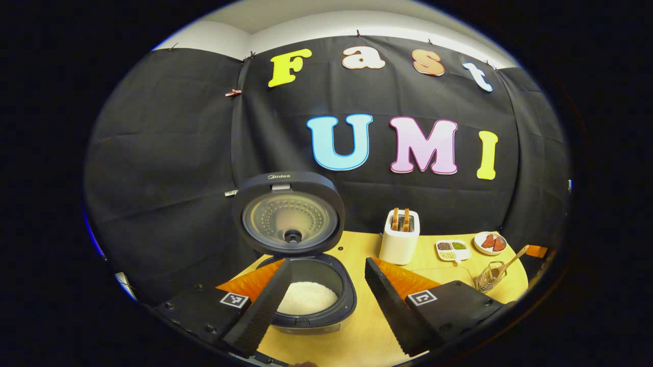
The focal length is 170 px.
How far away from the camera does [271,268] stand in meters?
0.120

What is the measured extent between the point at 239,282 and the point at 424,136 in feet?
2.869

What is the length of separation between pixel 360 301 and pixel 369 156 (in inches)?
27.16

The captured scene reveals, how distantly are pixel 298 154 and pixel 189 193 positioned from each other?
0.656 m

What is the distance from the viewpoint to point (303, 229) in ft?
1.175

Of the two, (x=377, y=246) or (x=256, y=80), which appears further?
(x=256, y=80)

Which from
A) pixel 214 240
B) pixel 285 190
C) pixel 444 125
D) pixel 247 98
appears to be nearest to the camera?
pixel 285 190

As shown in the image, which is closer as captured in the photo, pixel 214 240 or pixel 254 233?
pixel 254 233

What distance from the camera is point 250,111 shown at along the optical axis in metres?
0.842

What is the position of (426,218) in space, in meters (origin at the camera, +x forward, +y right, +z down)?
(0.722, 0.528, 0.190)

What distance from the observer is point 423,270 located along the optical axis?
0.436 m

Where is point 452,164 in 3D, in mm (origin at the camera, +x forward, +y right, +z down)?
(643, 647, -126)

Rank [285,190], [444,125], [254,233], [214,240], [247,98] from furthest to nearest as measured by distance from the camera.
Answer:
[247,98]
[214,240]
[444,125]
[254,233]
[285,190]

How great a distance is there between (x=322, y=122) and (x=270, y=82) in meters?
0.502

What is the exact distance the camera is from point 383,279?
9.7 centimetres

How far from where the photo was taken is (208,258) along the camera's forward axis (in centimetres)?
67.8

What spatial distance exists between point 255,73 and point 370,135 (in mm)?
938

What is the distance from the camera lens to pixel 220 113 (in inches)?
29.96

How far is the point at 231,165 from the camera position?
0.906 m

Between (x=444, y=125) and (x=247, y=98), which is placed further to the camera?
(x=247, y=98)

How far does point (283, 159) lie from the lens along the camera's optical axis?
0.861 metres

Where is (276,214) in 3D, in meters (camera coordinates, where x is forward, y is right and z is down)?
(0.322, -0.102, 0.066)

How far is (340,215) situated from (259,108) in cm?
90.0
